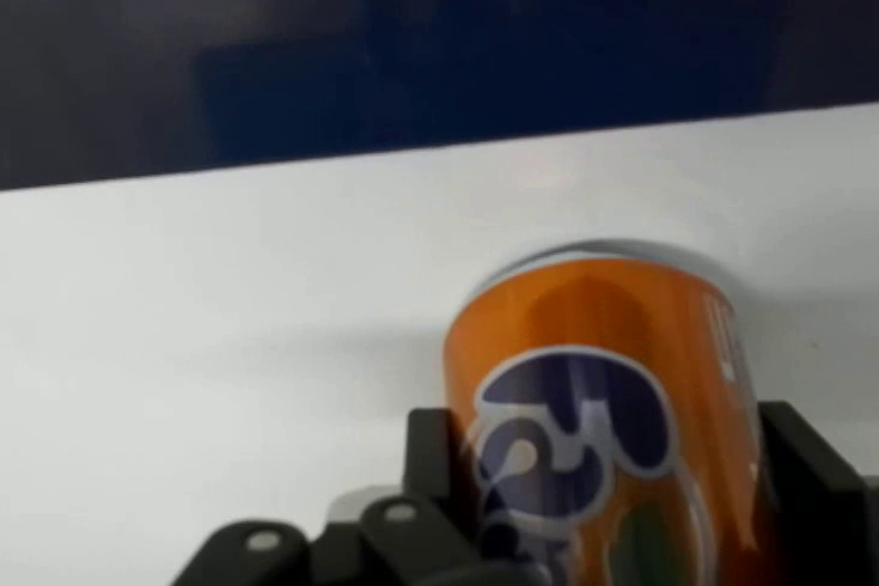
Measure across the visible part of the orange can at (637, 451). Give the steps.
True size ≈ 4.8 cm
Edge pixels: (478, 487), (759, 425)
Apparent size = √((759 − 478)² + (487 − 425)²) = 288 px
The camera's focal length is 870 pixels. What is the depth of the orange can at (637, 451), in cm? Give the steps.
Depth = focal length × true size / apparent size = 870 × 4.8 / 288 = 14.5 cm
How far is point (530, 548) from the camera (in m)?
0.132
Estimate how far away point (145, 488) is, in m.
0.237
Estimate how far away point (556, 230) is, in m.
0.160
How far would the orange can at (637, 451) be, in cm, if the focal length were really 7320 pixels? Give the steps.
Depth = focal length × true size / apparent size = 7320 × 4.8 / 288 = 122.0 cm
